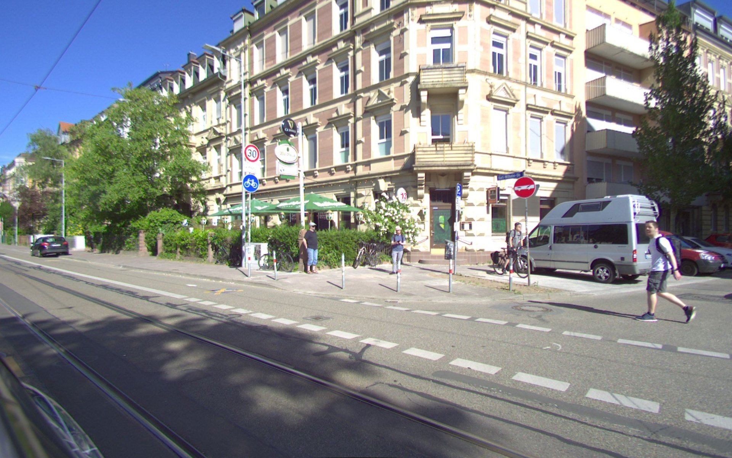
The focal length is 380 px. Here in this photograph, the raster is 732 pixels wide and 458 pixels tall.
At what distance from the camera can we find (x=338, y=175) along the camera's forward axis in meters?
21.2

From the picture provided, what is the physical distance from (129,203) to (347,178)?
1520 cm

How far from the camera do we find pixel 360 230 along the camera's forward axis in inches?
655

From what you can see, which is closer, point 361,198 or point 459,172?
point 459,172

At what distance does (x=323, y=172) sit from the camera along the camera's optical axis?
22.0 m

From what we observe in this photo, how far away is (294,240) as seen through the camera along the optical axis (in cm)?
1410

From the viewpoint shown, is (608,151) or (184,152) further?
(184,152)

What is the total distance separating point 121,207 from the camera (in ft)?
87.4

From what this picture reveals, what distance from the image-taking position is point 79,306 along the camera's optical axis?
8.33 metres

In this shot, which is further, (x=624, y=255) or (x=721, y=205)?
(x=721, y=205)

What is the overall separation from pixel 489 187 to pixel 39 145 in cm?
4993

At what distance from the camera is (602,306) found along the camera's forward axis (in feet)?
27.7

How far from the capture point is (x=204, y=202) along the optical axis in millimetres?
29521

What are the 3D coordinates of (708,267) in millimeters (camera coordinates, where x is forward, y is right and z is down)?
(13923, 12750, 1413)

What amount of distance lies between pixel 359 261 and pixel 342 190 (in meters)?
6.79

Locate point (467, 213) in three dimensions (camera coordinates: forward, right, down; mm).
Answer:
(17482, 4925, -622)

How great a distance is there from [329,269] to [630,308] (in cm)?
966

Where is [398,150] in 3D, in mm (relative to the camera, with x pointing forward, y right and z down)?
(18341, 1834, -3638)

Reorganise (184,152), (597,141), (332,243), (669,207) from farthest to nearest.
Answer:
(184,152) > (597,141) > (669,207) > (332,243)

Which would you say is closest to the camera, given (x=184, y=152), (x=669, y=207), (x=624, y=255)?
(x=624, y=255)

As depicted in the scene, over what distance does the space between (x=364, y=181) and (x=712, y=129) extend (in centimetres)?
1582

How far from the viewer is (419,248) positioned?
17764 millimetres

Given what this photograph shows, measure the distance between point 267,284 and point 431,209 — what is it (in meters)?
9.48
